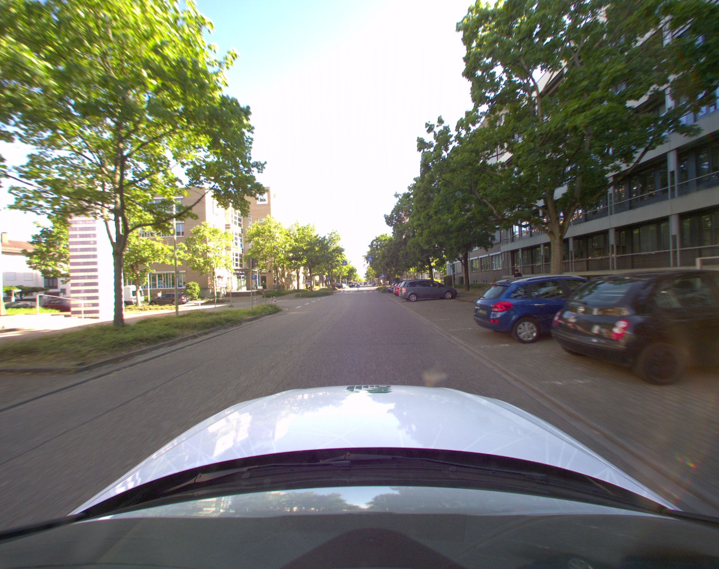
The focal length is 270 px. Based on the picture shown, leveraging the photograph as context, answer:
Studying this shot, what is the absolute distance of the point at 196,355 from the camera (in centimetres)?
668

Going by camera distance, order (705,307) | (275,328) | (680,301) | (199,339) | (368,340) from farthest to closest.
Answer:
(275,328)
(199,339)
(368,340)
(680,301)
(705,307)

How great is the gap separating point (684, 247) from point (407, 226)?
71.1 ft

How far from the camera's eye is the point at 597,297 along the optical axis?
4.52m

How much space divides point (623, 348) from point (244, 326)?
38.1 ft

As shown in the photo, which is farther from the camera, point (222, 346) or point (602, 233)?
point (602, 233)

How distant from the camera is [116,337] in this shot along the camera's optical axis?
24.2 ft

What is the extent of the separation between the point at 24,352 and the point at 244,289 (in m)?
43.8

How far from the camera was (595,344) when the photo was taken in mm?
4031

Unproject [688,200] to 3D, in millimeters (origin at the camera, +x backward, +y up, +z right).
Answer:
(-14044, 4390, 17472)

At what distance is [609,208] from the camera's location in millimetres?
18737

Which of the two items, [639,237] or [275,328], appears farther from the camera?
[639,237]

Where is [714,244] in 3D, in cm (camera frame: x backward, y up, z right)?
(-1402, 208, 1881)

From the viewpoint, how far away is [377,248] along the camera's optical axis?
63317mm

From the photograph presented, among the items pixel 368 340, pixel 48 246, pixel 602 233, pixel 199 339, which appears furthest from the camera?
pixel 48 246

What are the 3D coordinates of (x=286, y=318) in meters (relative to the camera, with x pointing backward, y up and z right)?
(-13.72, -1.66, -3.66)

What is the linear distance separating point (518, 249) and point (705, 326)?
107 ft

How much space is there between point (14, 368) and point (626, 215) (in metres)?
27.8

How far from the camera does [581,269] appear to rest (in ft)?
75.2

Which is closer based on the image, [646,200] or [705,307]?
[705,307]

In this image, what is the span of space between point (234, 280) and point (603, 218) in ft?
160

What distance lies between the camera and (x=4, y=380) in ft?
17.2

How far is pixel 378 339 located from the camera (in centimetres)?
742
